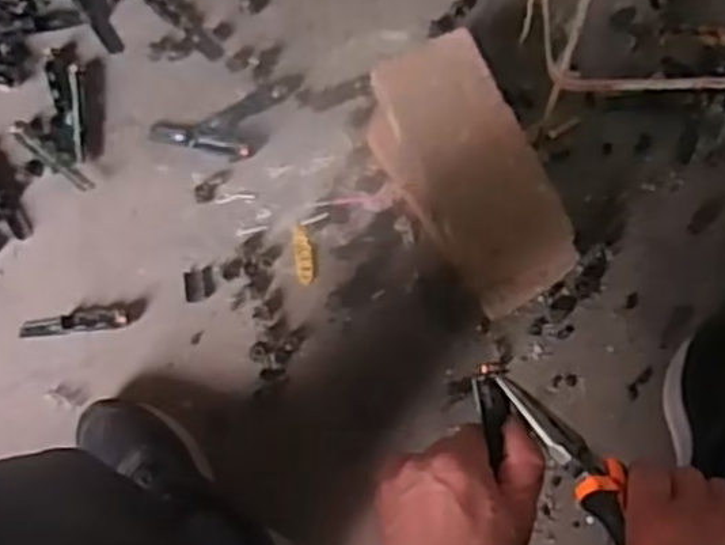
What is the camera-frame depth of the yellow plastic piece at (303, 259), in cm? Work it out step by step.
Opposite edges: (300, 225), (306, 286)
True span across the line of sight: about 6.0 cm
Span in pixels = sqrt((306 - 300)^2 + (286 - 225)^2) = 61 px
Focal length: about 880 px
Distance = focal length * true span / span in pixels = 880 * 6.0 / 61 = 86.6 cm
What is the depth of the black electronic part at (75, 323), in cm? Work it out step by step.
Opposite edges: (19, 329), (131, 318)
True span across the line of sight: about 10.8 cm
Span in pixels = sqrt((131 - 19)^2 + (329 - 318)^2) = 113 px
Distance = focal length * true span / span in pixels = 880 * 10.8 / 113 = 84.1 cm
